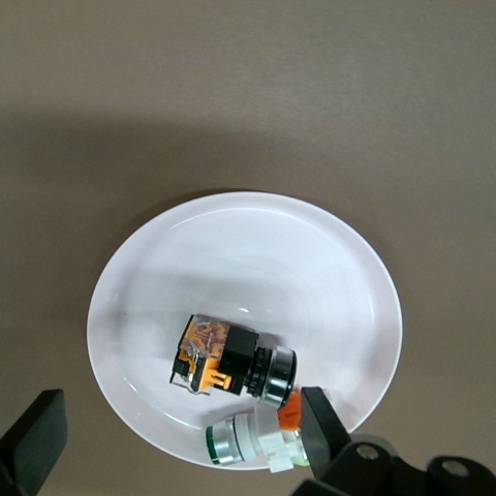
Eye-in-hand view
Q: I need the offset from my fingertips to the white plate at pixel column 331, row 279 along my own left/right, up/down and forward/back axes. Round it.
A: 3in to the right, 1in up and 3in forward.
Q: How far ahead of your fingertips is the orange switch at pixel column 233, row 360, counting only the way the gripper faces? Round it.
A: About 2in.
Q: On which side, left or right, of the fingers is the orange switch at pixel column 233, row 360?
A: Right.
